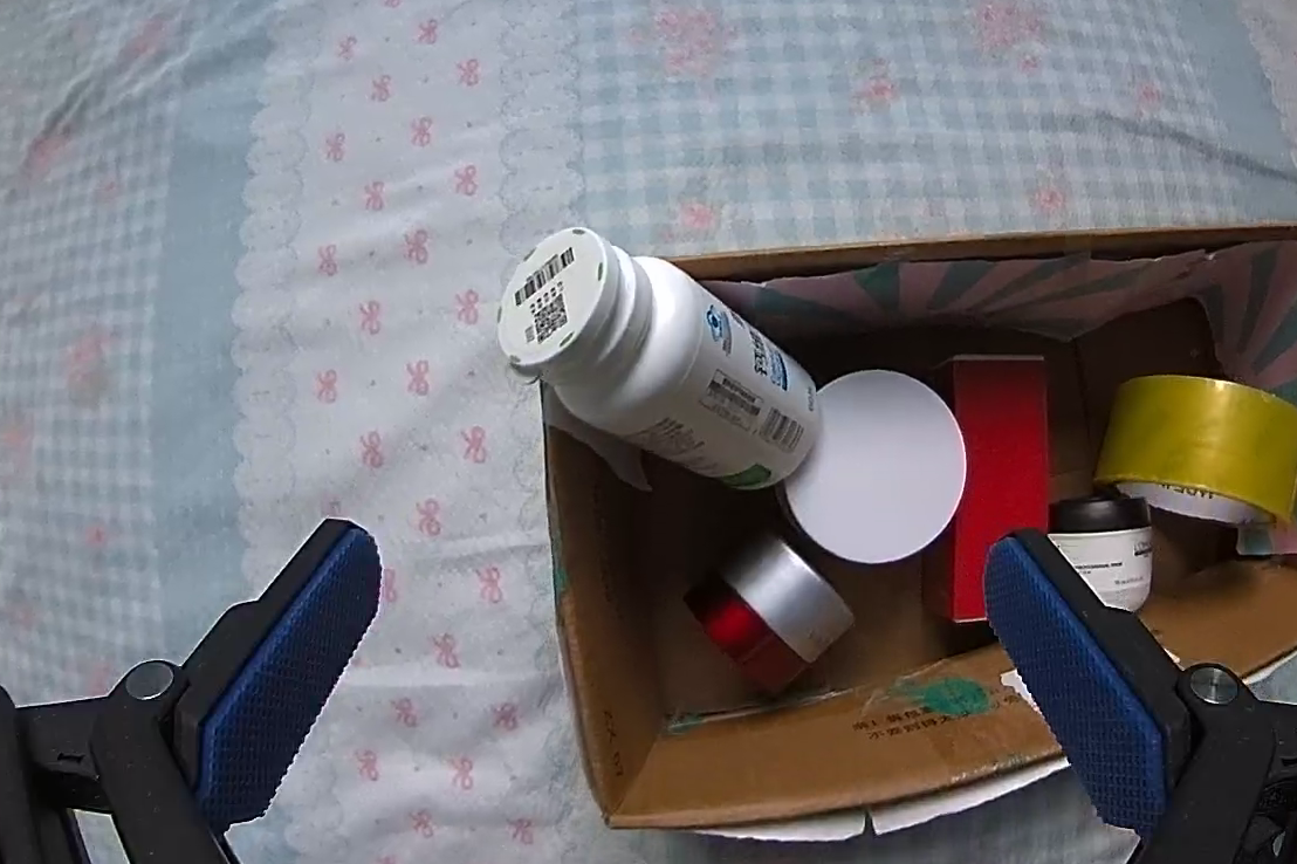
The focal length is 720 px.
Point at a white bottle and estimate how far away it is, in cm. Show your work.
Pixel: (629, 341)
Endpoints: (622, 437), (699, 285)
Span in pixels = √((699 - 622)² + (437 - 285)²) = 170 px
Physical span ≈ 4.5 cm
Depth = focal length × physical span / span in pixels = 720 × 4.5 / 170 = 19.1 cm
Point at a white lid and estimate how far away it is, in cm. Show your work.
Pixel: (876, 488)
Endpoints: (844, 559), (915, 380)
Span in pixels = √((915 - 844)² + (559 - 380)²) = 193 px
Physical span ≈ 6.8 cm
Depth = focal length × physical span / span in pixels = 720 × 6.8 / 193 = 25.4 cm
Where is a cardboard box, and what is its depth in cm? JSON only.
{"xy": [896, 715], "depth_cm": 22.5}
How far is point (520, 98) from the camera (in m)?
0.330
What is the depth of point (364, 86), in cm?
33.3
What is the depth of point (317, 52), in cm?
33.8
